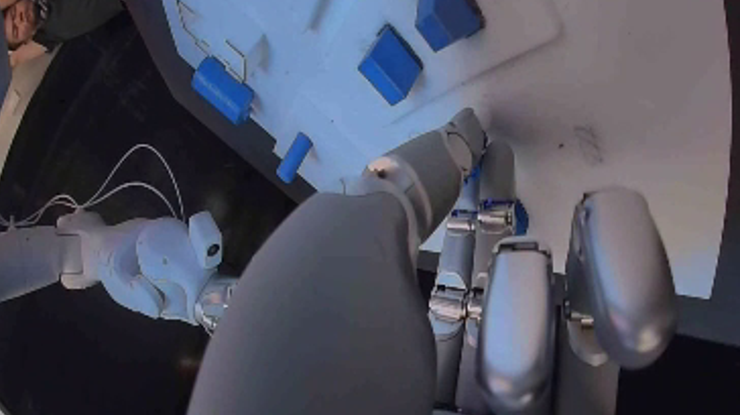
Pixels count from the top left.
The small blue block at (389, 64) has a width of 2 cm.
